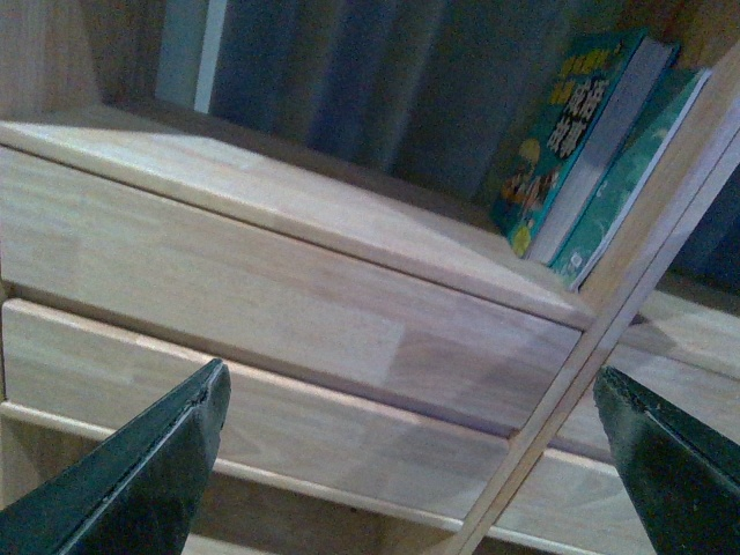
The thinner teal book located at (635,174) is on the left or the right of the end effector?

right

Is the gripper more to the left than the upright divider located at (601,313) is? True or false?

True

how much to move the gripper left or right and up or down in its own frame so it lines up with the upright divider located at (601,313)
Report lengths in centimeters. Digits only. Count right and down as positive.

21, 17

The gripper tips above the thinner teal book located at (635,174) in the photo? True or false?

False

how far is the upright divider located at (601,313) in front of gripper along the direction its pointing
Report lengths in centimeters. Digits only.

28

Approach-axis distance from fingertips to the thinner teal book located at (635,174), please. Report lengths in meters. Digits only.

0.34

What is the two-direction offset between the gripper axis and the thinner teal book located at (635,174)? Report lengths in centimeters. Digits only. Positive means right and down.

24, 6

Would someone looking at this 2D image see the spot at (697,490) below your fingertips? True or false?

True

